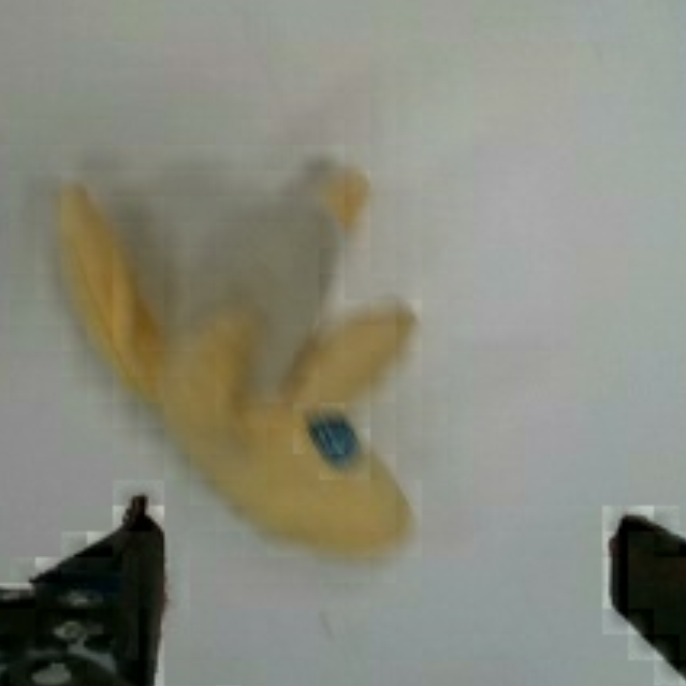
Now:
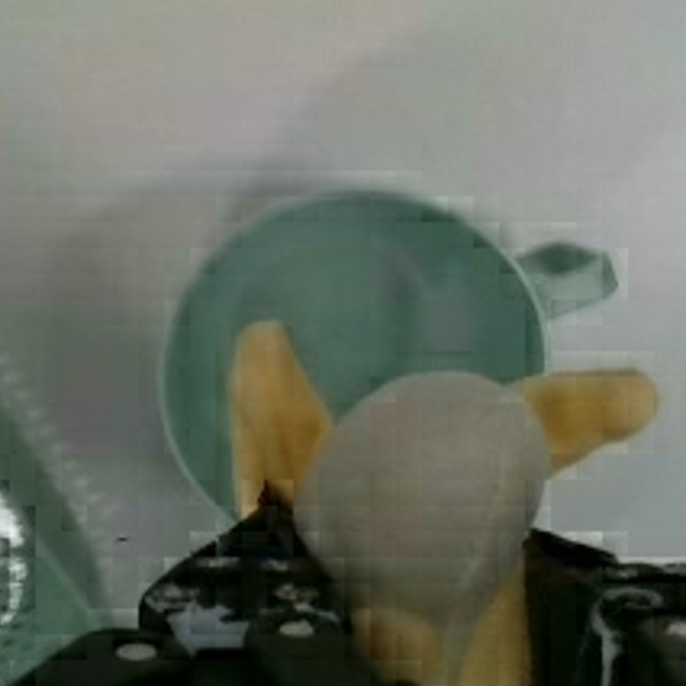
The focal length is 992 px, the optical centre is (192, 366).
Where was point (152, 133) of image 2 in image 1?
out of view
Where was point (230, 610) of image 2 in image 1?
on the gripper
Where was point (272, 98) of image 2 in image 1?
out of view
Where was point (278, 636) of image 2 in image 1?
on the gripper
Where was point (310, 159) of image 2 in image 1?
out of view
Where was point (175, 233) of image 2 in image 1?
out of view
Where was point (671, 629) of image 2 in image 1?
on the gripper
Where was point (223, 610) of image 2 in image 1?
on the gripper
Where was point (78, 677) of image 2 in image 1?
on the gripper
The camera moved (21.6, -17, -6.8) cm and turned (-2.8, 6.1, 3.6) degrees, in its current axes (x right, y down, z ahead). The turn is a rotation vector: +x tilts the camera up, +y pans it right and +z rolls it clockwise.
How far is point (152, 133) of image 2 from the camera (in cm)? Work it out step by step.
Match in image 1: out of view, so can't triangulate
Depth by eye ≈ 40.0 cm
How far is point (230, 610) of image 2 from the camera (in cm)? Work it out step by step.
Match in image 1: it moves with the camera, so can't triangulate
Depth by eye ≈ 12.4 cm
